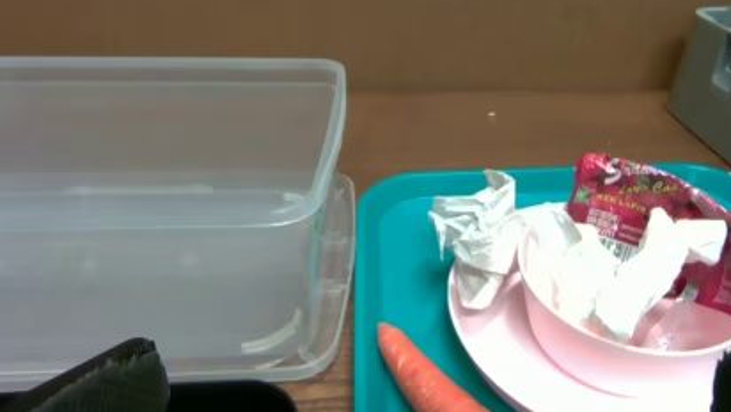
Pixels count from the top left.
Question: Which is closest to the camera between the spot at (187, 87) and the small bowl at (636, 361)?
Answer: The small bowl at (636, 361), it seems.

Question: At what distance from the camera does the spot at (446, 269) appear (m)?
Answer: Around 0.365 m.

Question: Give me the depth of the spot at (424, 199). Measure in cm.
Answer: The camera is 43.0 cm from the spot at (424, 199).

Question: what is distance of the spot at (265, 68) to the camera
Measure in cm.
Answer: Maybe 38.9 cm.

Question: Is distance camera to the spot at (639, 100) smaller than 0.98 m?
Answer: Yes.

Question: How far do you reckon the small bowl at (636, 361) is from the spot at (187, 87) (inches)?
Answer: The distance is about 12.7 in.

